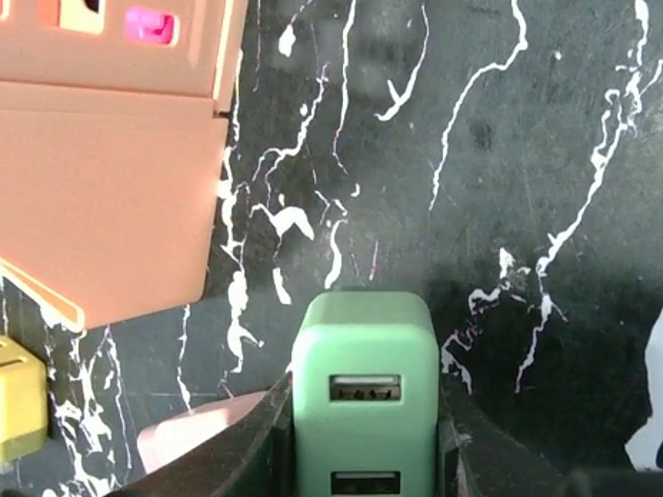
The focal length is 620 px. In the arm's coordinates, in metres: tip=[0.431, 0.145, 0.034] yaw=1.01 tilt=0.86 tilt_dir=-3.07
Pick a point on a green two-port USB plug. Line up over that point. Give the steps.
Green two-port USB plug: at (365, 407)
Spot straight below the gripper: (411, 366)
Gap right in the picture ≈ 0.020 m (measured in the arm's xy plane; from this camera angle, the point appears left of the landing spot)
Gap up in the picture ≈ 0.008 m (measured in the arm's xy plane; from this camera angle, the point appears below the landing spot)
Picture right, in the arm's axes = (cos(yaw), sin(yaw)) = (cos(1.01), sin(1.01)) = (0.532, 0.847)
Picture up, in the arm's axes = (-sin(yaw), cos(yaw)) = (-0.847, 0.532)
Move = gap right × picture right + gap up × picture up = 0.020 × (0.532, 0.847) + 0.008 × (-0.847, 0.532) = (0.004, 0.021) m
New position = tip + move = (0.431, 0.145) + (0.004, 0.021) = (0.435, 0.166) m
Distance to move = √(0.004² + 0.021²) = 0.021 m
Lined up before moving (within 0.02 m)? 0.021 ≥ 0.02, so no
